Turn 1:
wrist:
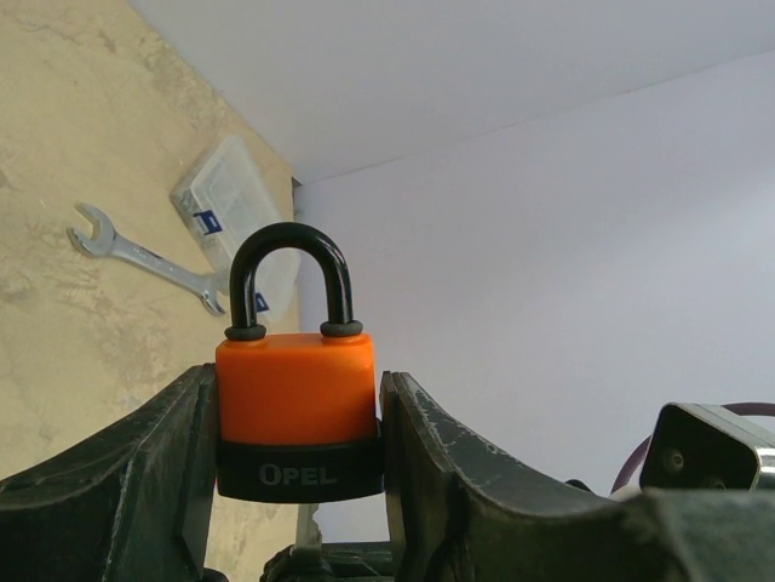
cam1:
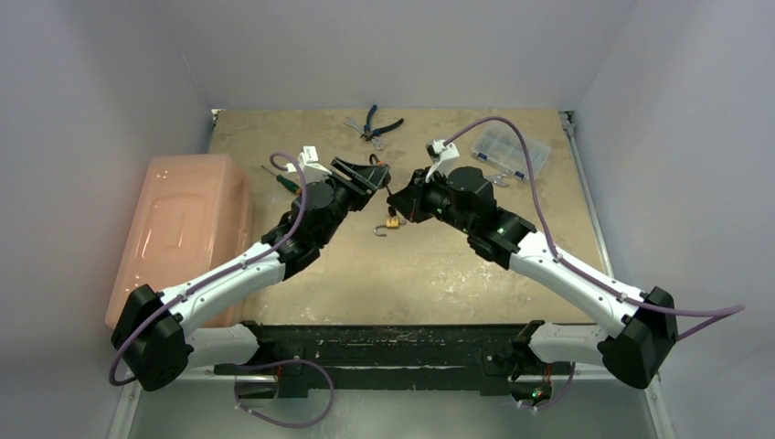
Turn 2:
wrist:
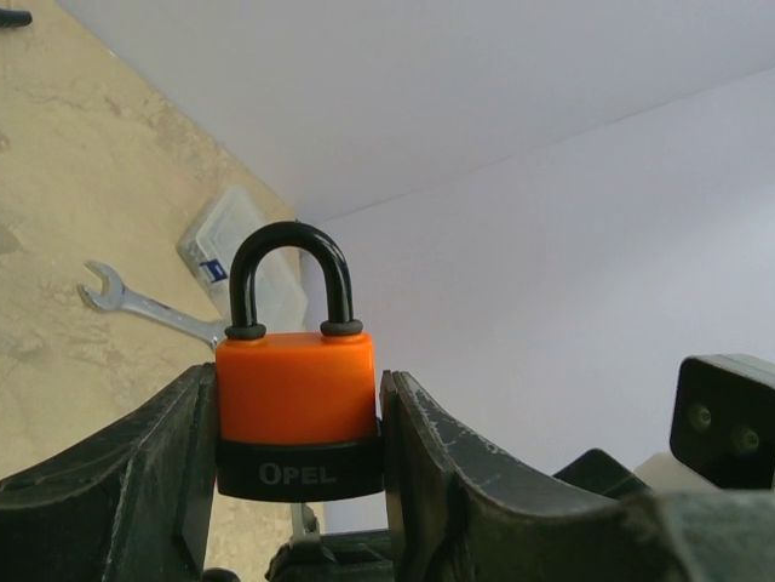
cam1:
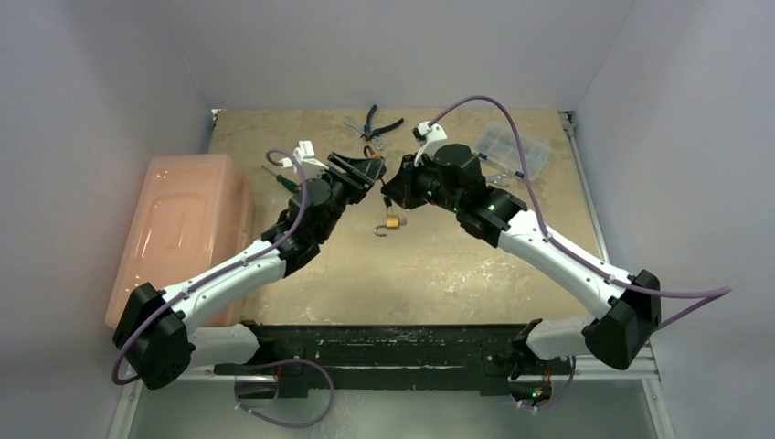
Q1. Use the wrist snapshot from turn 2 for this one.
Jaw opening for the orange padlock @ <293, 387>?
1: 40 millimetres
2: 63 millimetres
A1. 1

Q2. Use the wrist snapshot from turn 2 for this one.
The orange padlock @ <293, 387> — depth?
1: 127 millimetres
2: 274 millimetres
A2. 1

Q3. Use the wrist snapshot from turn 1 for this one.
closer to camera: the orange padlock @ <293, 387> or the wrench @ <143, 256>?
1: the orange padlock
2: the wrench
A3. 1

